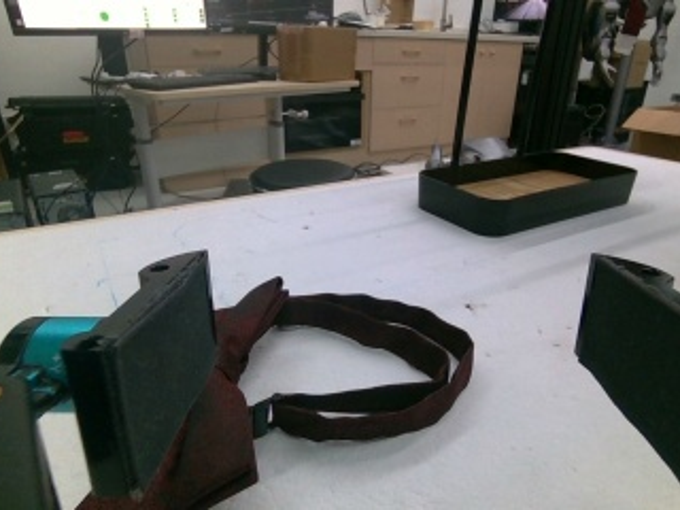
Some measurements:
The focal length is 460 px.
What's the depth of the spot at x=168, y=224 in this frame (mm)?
Approximately 373 millimeters
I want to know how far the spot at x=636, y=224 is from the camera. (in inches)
Approximately 14.9 inches
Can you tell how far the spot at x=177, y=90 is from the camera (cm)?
Approximately 134.1 centimeters
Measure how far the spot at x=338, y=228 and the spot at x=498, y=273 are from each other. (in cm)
Approximately 12.8 centimeters
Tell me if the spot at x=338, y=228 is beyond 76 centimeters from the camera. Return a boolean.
False
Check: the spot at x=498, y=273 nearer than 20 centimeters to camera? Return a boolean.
False
